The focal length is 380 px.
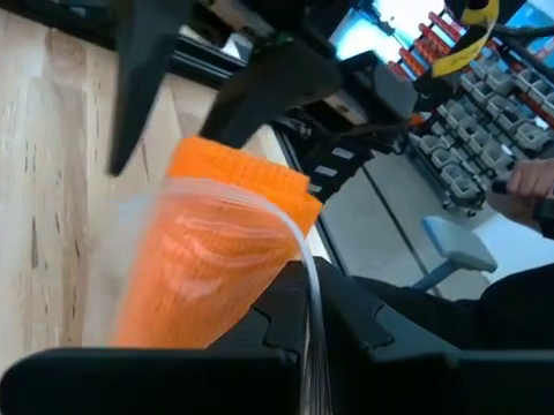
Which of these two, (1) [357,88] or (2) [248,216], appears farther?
(1) [357,88]

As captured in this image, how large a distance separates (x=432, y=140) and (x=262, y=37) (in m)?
3.598

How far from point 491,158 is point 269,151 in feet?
10.416

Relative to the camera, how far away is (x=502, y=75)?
3.095 m

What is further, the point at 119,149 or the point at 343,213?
the point at 343,213

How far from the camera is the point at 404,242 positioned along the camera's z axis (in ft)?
7.785

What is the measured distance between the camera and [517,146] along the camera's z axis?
298.0 cm

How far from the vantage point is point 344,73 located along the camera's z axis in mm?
173

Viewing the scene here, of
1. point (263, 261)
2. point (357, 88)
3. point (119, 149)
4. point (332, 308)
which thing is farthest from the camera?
point (357, 88)

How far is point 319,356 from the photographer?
0.272 ft

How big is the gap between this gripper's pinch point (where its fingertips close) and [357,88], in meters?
0.105

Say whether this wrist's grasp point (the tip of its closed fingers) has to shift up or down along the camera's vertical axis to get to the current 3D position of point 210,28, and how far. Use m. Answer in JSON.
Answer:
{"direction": "up", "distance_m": 0.099}

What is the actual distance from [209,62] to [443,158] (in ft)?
10.583

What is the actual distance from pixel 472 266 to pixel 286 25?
28.94 inches

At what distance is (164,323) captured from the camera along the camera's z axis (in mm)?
107

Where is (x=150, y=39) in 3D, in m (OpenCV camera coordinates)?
(-0.043, -0.057, 0.126)

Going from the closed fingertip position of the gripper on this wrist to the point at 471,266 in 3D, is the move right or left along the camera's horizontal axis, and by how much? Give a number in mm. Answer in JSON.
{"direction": "right", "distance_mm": 381}

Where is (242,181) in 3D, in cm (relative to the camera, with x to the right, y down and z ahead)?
(-1.1, -0.8, 11.5)

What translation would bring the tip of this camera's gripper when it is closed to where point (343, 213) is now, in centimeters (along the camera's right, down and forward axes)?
(37.3, 1.7, 205.9)

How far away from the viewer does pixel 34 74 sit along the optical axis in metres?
0.305

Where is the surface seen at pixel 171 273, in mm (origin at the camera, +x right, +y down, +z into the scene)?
(-31, 20, 110)

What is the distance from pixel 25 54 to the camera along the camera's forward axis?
31.4cm

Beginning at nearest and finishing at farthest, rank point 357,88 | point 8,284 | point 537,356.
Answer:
point 537,356
point 357,88
point 8,284

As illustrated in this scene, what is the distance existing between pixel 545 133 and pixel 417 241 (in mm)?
1419

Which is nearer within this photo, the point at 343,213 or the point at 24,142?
the point at 24,142

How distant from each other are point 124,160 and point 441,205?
11.214 feet

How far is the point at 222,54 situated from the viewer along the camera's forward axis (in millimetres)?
488
